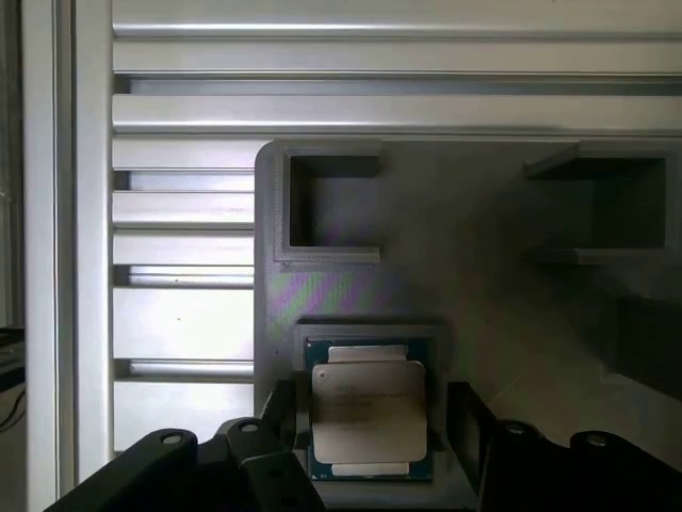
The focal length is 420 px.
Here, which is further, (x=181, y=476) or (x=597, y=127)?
(x=597, y=127)

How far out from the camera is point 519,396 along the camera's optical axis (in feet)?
0.548

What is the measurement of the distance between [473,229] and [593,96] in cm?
7.4

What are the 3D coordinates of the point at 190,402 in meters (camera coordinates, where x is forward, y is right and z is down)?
(0.176, -0.063, 0.060)

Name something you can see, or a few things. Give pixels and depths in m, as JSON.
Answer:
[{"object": "cpu", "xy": [368, 411], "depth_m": 0.152}, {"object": "grey fixture", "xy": [481, 300], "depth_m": 0.166}]

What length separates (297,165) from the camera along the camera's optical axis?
140mm

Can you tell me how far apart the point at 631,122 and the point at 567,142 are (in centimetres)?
2.8

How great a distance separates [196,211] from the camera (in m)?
0.174

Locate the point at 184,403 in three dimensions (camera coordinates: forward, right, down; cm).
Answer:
(17.6, -6.6, 6.0)

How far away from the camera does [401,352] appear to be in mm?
155

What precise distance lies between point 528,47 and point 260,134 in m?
0.115

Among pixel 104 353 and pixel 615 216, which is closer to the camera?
pixel 615 216

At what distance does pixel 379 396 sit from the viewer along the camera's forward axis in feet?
0.499

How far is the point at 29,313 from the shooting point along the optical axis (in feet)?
0.570

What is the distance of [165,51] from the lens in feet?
0.567

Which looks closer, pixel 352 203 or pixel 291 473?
pixel 291 473

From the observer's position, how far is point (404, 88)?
6.81 inches

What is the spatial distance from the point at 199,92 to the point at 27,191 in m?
0.083
